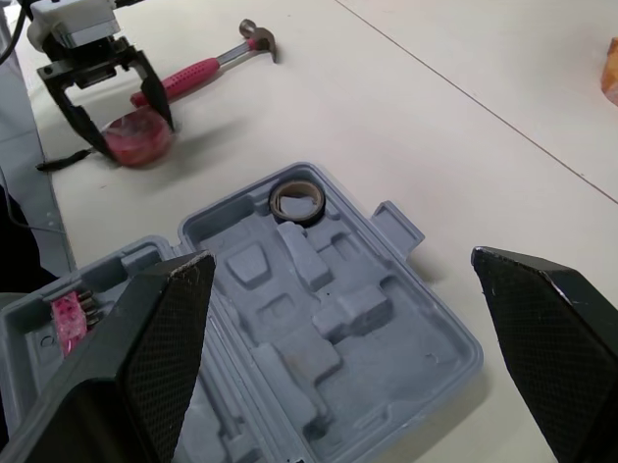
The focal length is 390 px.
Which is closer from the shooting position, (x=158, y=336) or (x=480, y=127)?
(x=158, y=336)

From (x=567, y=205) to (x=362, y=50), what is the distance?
0.884 feet

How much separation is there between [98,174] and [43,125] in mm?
106

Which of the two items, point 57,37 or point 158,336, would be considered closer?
point 158,336

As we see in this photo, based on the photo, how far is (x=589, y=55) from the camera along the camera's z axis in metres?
0.416

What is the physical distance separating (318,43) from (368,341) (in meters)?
0.351

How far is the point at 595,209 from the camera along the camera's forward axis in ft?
0.970

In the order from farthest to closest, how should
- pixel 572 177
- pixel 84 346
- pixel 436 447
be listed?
1. pixel 572 177
2. pixel 436 447
3. pixel 84 346

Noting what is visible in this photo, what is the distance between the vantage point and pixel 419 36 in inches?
17.62

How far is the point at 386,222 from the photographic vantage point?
0.272m

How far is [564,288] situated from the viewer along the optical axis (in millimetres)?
69

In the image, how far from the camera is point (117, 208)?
1.056 feet

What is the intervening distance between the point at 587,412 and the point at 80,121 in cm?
38.2

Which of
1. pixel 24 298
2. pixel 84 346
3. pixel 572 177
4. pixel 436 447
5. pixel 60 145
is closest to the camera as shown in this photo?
pixel 84 346

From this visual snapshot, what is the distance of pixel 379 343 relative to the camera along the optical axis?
9.52 inches

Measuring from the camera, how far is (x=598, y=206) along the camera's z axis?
29.7 centimetres

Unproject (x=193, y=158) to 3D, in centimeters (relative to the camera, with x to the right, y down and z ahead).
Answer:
(-10.5, -6.7, 35.0)

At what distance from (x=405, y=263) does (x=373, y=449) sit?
113 mm

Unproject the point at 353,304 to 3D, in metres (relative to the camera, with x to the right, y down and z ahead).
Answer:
(0.029, 0.048, 0.250)

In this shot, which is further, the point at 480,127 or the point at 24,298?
the point at 480,127

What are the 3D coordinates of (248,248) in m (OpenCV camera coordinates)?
(-0.044, 0.013, 0.283)

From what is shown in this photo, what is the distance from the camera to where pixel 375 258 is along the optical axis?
0.269 metres
